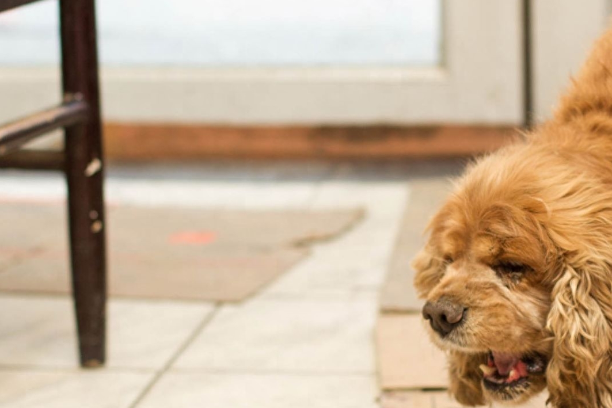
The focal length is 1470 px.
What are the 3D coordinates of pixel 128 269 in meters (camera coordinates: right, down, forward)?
(-0.40, 0.15, 3.40)

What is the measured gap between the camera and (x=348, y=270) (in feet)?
11.1

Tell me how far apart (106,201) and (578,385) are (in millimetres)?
2013

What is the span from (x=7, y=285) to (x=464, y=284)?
163cm

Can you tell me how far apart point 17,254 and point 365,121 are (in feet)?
3.92

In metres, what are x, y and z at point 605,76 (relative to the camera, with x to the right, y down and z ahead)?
(0.45, -0.19, 2.19)

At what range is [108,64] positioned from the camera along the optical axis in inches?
175

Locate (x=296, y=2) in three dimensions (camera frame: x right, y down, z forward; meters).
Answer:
(-0.03, -0.60, 4.39)

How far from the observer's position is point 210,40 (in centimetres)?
444

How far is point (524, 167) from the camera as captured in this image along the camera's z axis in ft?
6.52

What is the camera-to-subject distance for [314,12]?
173 inches

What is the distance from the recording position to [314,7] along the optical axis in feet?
14.4

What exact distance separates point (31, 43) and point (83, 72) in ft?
5.90

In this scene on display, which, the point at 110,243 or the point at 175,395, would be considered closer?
the point at 175,395

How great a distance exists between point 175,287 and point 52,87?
1.28m

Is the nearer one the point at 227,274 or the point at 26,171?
the point at 227,274

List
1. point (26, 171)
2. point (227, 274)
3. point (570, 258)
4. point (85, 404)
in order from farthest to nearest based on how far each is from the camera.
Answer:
point (26, 171)
point (227, 274)
point (85, 404)
point (570, 258)

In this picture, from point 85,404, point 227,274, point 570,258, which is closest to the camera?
point 570,258

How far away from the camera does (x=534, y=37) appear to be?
4190mm

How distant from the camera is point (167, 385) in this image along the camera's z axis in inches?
108

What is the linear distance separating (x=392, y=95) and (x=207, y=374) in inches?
65.7

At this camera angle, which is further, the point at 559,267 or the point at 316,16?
the point at 316,16

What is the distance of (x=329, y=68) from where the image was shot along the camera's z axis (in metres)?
4.33
